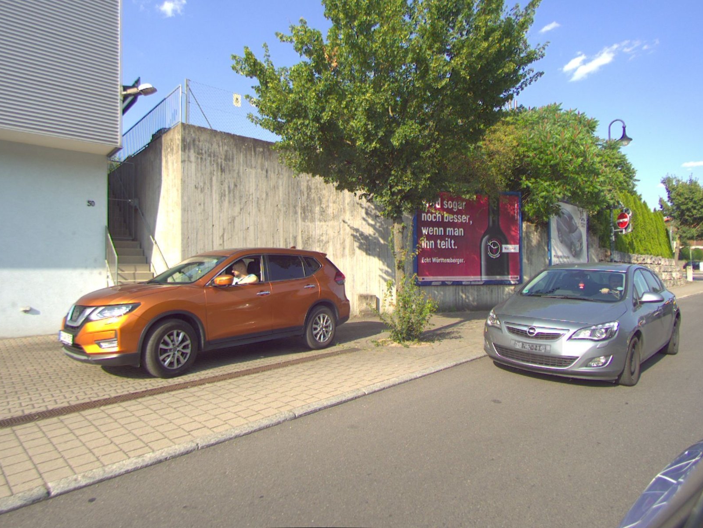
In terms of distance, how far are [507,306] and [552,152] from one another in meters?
7.85

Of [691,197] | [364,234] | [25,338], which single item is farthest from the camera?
[691,197]

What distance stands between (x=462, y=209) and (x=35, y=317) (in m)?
11.2

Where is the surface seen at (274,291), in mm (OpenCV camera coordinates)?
(-1178, 396, 6611)

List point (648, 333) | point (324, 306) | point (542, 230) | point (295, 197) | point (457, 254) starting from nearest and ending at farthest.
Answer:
1. point (648, 333)
2. point (324, 306)
3. point (295, 197)
4. point (457, 254)
5. point (542, 230)

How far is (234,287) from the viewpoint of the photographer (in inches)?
240

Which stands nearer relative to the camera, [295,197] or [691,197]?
[295,197]

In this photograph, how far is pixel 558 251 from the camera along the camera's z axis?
1473cm

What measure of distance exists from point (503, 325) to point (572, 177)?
8851mm

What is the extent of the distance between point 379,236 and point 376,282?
126cm

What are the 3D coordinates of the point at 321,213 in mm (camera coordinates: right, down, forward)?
(-807, -1309, 11691)

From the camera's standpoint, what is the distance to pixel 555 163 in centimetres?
1335

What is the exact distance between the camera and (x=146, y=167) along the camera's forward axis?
427 inches

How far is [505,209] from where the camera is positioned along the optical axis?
13.7 meters

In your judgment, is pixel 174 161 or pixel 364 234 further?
pixel 364 234

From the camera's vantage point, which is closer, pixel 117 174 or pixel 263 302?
pixel 263 302

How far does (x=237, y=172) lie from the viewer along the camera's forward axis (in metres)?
10.1

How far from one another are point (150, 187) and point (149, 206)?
458mm

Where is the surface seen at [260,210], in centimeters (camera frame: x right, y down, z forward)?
(-224, -125, 1053)

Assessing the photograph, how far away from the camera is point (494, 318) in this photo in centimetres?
634

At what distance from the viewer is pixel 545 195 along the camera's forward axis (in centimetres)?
1375

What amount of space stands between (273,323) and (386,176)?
3.26 metres

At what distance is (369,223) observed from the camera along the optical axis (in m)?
12.2
